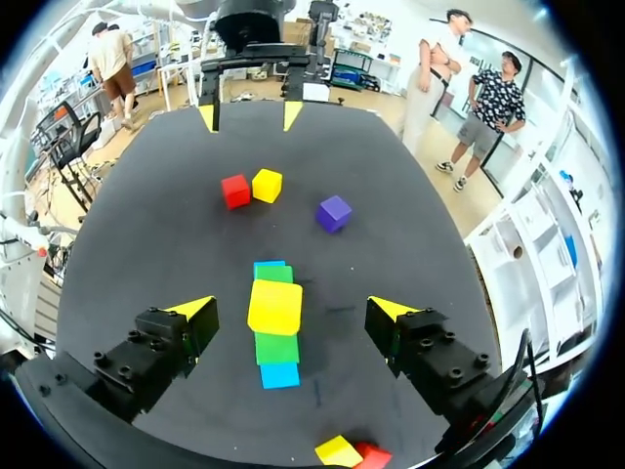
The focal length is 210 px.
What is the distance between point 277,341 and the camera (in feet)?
0.422

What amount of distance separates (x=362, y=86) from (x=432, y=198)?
12.501 feet

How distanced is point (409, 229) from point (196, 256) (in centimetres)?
29.0

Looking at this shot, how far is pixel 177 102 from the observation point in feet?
7.361

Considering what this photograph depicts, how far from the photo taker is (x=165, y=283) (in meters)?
0.195

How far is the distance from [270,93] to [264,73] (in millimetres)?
1004

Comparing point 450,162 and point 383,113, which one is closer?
point 450,162

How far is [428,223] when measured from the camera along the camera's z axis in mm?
286

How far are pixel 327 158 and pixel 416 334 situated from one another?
1.103 feet

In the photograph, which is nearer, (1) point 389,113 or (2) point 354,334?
(2) point 354,334

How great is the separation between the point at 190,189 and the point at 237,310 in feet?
0.651

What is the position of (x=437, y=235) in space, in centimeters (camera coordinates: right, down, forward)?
(21.7, 1.2, 27.3)

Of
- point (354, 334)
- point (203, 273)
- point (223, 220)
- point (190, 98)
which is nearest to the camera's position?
point (354, 334)

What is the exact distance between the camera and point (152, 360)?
44 mm

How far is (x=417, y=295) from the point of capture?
0.215m

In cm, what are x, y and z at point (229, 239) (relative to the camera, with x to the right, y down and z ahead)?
(-8.5, 1.4, 23.8)

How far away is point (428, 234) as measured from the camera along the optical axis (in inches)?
10.73

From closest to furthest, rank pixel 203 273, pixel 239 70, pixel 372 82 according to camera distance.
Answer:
pixel 203 273 < pixel 239 70 < pixel 372 82

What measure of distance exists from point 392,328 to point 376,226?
21.4 cm

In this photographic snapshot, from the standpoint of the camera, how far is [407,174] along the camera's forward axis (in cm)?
35.6

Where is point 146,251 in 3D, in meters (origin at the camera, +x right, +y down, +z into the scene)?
(-0.199, 0.030, 0.214)

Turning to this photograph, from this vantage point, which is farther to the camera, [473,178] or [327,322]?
[473,178]

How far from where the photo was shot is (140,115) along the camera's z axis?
207.3 centimetres
